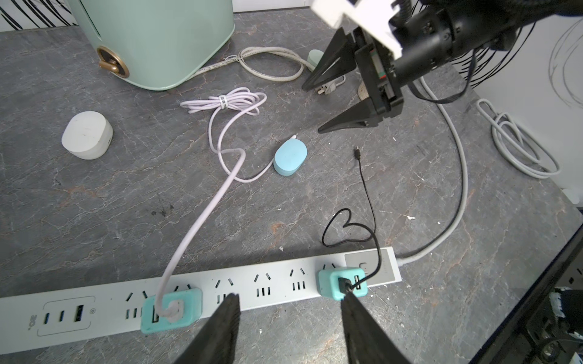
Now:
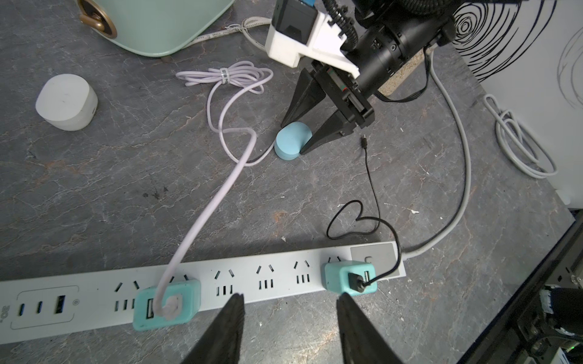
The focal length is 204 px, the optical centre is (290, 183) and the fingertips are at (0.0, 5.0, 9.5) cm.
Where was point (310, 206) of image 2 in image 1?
[306, 217]
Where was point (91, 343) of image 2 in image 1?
[105, 350]
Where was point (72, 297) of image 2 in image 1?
[89, 306]
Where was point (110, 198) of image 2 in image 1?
[123, 217]
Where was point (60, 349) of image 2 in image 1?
[78, 356]
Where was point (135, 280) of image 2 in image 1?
[144, 290]
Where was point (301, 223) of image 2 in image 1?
[297, 233]
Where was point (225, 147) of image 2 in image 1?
[223, 166]
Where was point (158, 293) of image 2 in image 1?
[158, 294]
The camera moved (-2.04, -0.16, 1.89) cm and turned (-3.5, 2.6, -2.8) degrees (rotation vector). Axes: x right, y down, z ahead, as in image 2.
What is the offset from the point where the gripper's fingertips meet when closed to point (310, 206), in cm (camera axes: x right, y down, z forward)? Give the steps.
In image 1: (306, 217)
Lens distortion: small
With the camera's turn undone = (306, 217) rotated by (3.5, -2.6, 2.8) degrees = (295, 205)
Parallax in x = 295 - 310 = -15 px
Pixels from centre = 295 - 290 = 5 px
Depth = (focal length · move right - pixels from centre · move ahead) / parallax = (204 · (-2.04) - 5 · 1.89) / (-15) = (-416.16 - 9.45) / (-15) = -425.61 / (-15) = 28.4 cm
Right of the camera ≈ 2.9 cm
Down from the camera ≈ 3.0 cm
From the fingertips = (right, down, depth) - fingertips = (2.9, 3.0, 28.4) - (0.0, 5.0, 9.5) = (2.9, -2.0, 18.9) cm
Would closing now pinch that exact spot? no
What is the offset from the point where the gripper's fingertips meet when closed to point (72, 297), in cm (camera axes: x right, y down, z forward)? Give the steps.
In image 1: (89, 306)
Lens distortion: small, but non-square pixels can throw off triangulation
Estimated depth ≈ 17.3 cm
Right of the camera ≈ -18.5 cm
Down from the camera ≈ 9.0 cm
From the fingertips = (right, down, depth) - fingertips = (-18.5, 9.0, 17.3) - (0.0, 5.0, 9.5) = (-18.5, 4.0, 7.8) cm
Would closing now pinch that exact spot? no
